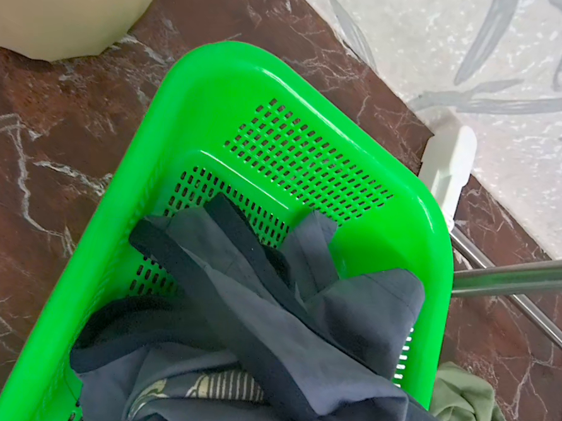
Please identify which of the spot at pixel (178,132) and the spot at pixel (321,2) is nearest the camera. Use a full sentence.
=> Of the spot at pixel (178,132) and the spot at pixel (321,2), the lower depth value goes to the spot at pixel (178,132).
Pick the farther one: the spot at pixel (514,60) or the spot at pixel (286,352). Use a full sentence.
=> Depth comparison of the spot at pixel (514,60) and the spot at pixel (286,352): the farther is the spot at pixel (514,60).
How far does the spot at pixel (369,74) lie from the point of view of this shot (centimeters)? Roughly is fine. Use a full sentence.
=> The distance between the camera and the spot at pixel (369,74) comes out to 50 cm.
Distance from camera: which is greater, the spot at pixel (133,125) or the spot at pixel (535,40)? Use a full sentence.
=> Measured from the camera, the farther of the spot at pixel (133,125) and the spot at pixel (535,40) is the spot at pixel (535,40).
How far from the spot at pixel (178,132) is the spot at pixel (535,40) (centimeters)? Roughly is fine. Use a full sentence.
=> As the crow flies, the spot at pixel (535,40) to the spot at pixel (178,132) is 37 cm.
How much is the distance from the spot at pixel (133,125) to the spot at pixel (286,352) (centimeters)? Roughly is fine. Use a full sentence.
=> The real-world distance between the spot at pixel (133,125) and the spot at pixel (286,352) is approximately 21 cm.
